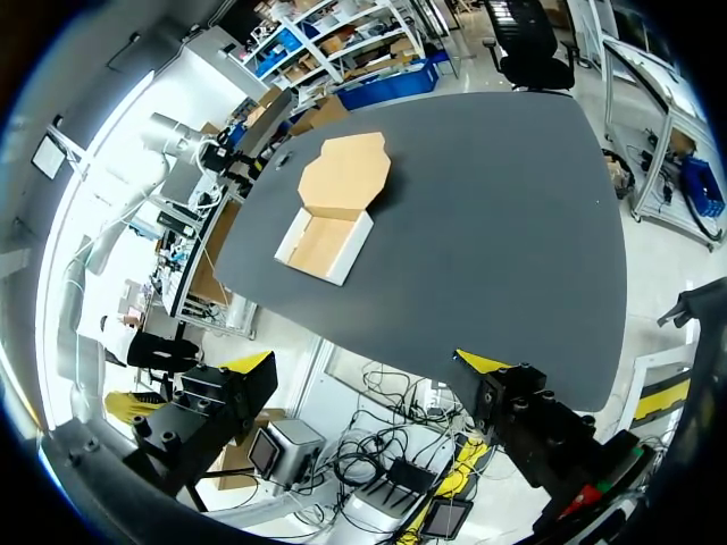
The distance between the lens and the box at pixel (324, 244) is 51.5 cm.
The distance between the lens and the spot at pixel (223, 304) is 164.6 cm.
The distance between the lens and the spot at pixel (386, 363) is 34.4 cm.
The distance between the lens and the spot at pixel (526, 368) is 7.7 cm.
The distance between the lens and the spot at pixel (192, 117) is 219.3 cm.
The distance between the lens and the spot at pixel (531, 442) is 4.4 cm.
